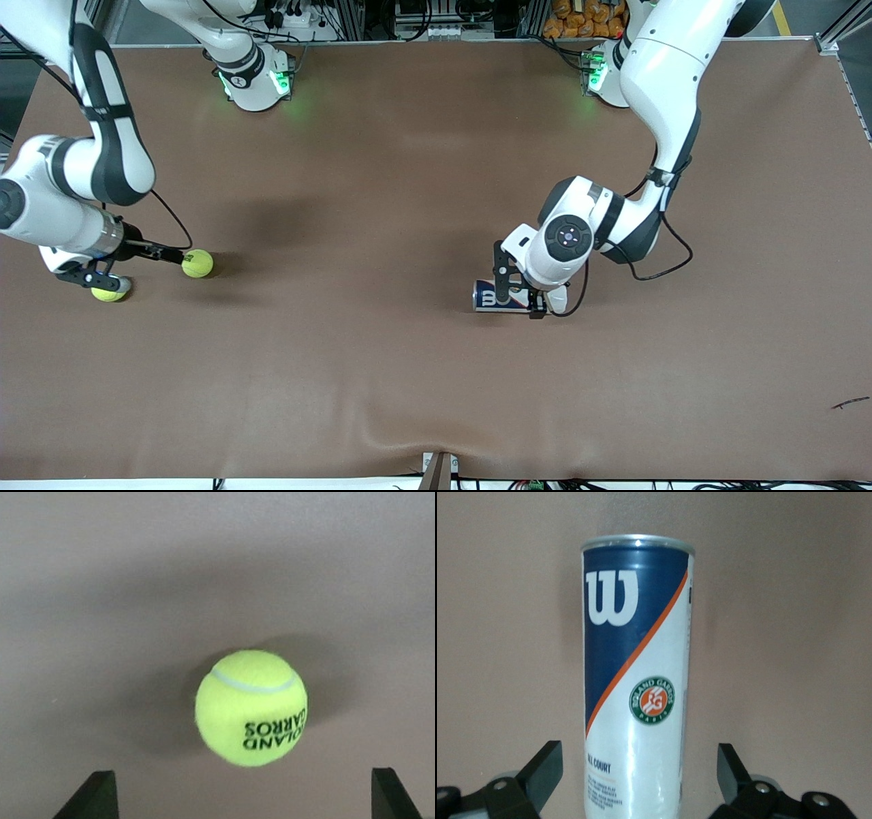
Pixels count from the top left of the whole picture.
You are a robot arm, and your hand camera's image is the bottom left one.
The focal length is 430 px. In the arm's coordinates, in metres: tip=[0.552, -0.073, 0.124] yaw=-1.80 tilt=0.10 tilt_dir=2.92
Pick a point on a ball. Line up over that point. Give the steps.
Ball: pixel (250, 707)
Spot straight below the gripper: (252, 700)
Error right in the picture ≈ 0.000 m
Error up in the picture ≈ -0.004 m
Picture right, in the arm's axes = (cos(yaw), sin(yaw)) = (cos(-1.80), sin(-1.80)) = (-0.227, -0.974)
Picture up, in the arm's axes = (-sin(yaw), cos(yaw)) = (0.974, -0.227)
Move = error right · picture right + error up · picture up = 0.000 · (-0.227, -0.974) + (-0.004) · (0.974, -0.227) = (-0.004, 0.001) m
New position = tip + move = (0.552, -0.073) + (-0.004, 0.001) = (0.548, -0.072) m
Distance to move = √((-0.004)² + 0.001²) = 0.004 m
Already lined up (within 0.02 m)? 0.004 < 0.02, so yes
